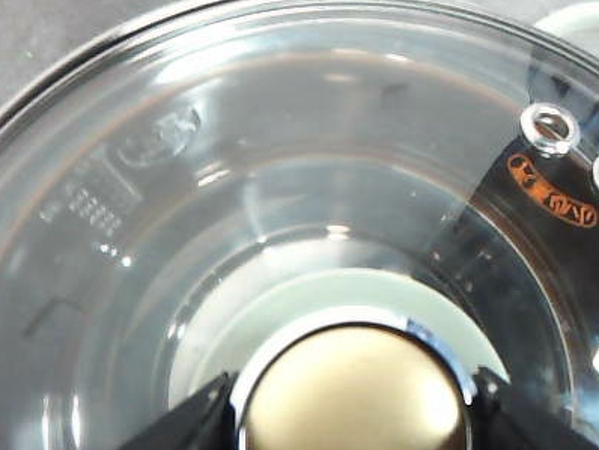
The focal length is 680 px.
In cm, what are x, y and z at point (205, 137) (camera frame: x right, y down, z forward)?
(-2.6, -2.4, 19.5)

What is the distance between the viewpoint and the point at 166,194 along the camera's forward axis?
0.20 m

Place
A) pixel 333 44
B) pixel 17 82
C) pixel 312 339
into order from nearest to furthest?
pixel 312 339 → pixel 333 44 → pixel 17 82

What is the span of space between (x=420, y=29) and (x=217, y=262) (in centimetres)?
8.8

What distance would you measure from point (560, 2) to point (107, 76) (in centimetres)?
26.0

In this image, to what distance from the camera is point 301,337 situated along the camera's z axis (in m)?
0.13

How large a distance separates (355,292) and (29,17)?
28.4 centimetres

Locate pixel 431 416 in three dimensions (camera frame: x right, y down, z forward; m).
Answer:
(0.025, 0.036, 0.127)

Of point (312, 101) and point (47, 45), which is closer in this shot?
point (312, 101)

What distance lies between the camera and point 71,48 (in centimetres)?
35.3

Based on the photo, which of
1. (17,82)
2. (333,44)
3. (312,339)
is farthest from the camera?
(17,82)

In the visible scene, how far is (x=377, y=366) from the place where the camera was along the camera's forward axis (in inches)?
5.06

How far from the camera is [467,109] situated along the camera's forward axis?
0.635 ft

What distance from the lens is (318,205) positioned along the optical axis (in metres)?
0.20

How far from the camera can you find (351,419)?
0.419ft

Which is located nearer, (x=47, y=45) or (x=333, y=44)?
(x=333, y=44)

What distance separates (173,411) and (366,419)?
0.04m

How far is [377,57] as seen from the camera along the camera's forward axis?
0.19 metres

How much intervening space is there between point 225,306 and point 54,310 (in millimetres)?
45

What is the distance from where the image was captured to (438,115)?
0.640 ft

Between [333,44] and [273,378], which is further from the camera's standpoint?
[333,44]

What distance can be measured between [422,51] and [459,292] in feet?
0.23

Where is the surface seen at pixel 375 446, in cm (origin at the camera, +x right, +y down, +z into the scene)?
(1.4, 4.2, 12.7)
